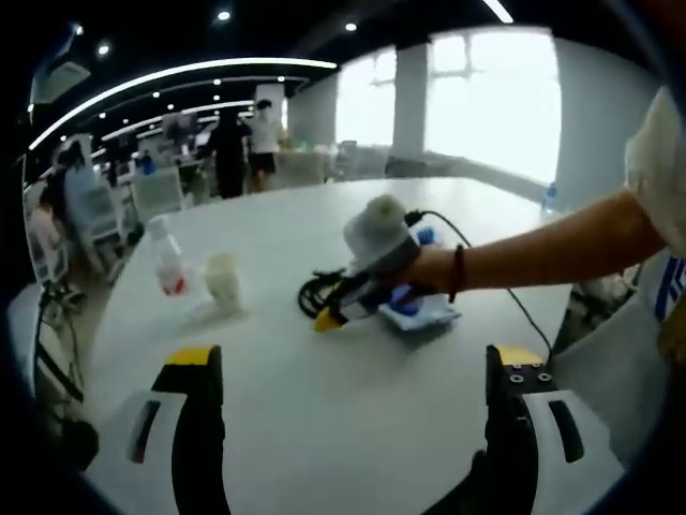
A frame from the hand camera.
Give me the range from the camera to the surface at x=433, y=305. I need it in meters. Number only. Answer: 0.356
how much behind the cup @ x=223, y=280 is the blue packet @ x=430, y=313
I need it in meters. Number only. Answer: 0.047
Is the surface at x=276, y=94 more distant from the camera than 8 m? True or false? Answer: false
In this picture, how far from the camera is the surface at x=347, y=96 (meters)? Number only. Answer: 3.628
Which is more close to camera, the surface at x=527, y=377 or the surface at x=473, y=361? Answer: surface at x=527, y=377
